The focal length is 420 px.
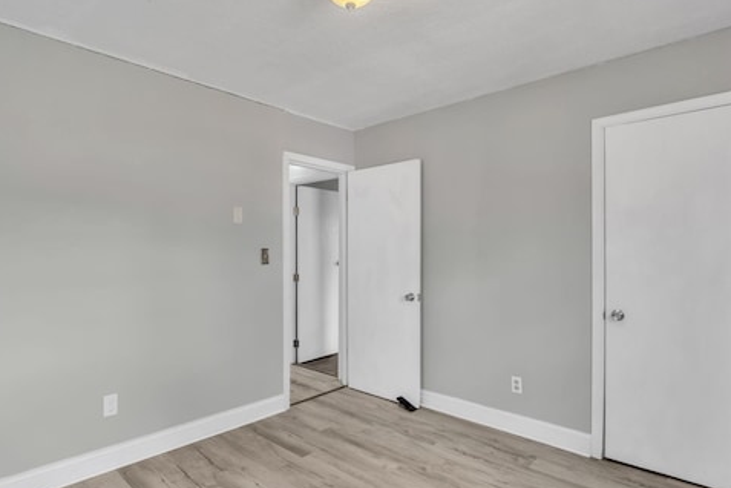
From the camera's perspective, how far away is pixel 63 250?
2.14m

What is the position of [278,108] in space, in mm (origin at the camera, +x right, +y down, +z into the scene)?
(-707, -1059, 3330)

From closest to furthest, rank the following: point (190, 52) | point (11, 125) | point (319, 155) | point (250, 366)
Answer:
point (11, 125) < point (190, 52) < point (250, 366) < point (319, 155)

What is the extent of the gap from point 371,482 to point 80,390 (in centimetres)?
173

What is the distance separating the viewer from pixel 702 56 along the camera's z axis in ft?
8.39

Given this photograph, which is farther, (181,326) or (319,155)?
(319,155)

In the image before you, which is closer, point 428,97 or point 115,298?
point 115,298

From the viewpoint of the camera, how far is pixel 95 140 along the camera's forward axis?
2.30m

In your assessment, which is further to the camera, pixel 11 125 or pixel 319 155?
pixel 319 155

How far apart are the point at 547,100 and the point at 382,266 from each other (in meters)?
1.70

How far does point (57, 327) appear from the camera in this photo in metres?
2.09

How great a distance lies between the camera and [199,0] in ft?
6.31

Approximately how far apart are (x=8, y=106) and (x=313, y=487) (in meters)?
2.56

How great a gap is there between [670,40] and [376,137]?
206 centimetres

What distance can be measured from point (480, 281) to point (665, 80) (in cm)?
157

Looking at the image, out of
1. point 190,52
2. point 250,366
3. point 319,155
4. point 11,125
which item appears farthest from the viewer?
point 319,155

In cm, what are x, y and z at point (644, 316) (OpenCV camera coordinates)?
(160, 44, 264)

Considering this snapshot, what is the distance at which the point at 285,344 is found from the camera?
10.9 feet

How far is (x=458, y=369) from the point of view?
11.0 feet

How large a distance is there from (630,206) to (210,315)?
107 inches

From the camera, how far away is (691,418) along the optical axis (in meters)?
2.48

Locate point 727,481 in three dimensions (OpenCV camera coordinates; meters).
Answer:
(1.87, 1.25, 2.38)

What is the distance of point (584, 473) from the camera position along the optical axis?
254 cm
